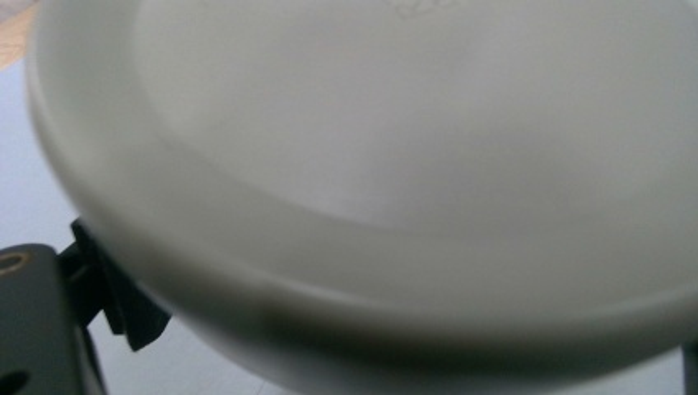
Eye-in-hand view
please estimate depth for the surface at column 28, row 167
Report lengths in millimetres. Roughly is fine.
Approximately 223 mm.

How far is it from the surface at column 23, row 147 over to the surface at column 175, row 343 (millimetres)? Roughly is fine.
Approximately 175 mm.

am i right that the surface at column 66, row 206 is further from camera than the surface at column 175, row 343
Yep.

Please tell me the depth of the surface at column 23, row 147 as seen from the camera. Report lengths in millimetres. Roughly is fine.
Approximately 232 mm.

Please tell me the depth of the surface at column 48, row 183 as seen from the camera. Report lengths in millimetres. Roughly is fine.
Approximately 218 mm.

How far back from the lens is the surface at column 12, row 180 (millimetres)? Roughly is fine.
Approximately 218 mm.

i need the depth for the surface at column 18, row 199
Report lengths in millimetres. Roughly is fine.
Approximately 211 mm.

How far is the surface at column 48, row 183 to the surface at column 66, row 206 (millimetres)? Roughly is fine.
Approximately 24 mm.

